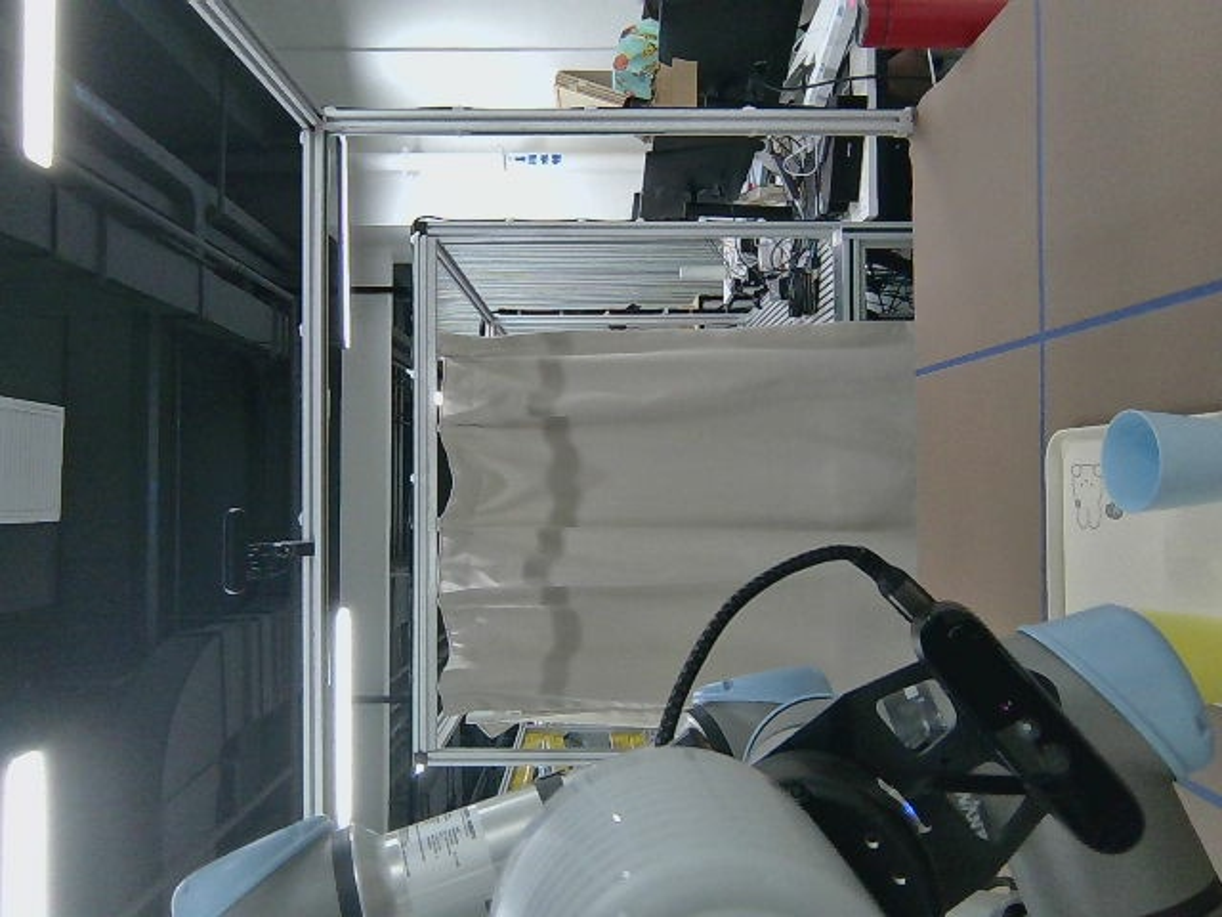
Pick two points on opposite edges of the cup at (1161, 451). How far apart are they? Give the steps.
Actual span ≈ 6.6 cm
Edge pixels: (1161, 413), (1161, 507)
Span in the image = 507 - 413 = 94 px
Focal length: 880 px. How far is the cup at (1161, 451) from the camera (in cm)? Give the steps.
Distance = focal length · actual span / span in the image = 880 · 6.6 / 94 = 61.8 cm
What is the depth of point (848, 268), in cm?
197.7
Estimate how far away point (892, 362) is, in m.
1.936
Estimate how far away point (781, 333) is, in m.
1.940
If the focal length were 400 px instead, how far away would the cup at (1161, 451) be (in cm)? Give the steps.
Distance = focal length · actual span / span in the image = 400 · 6.6 / 94 = 28.1 cm
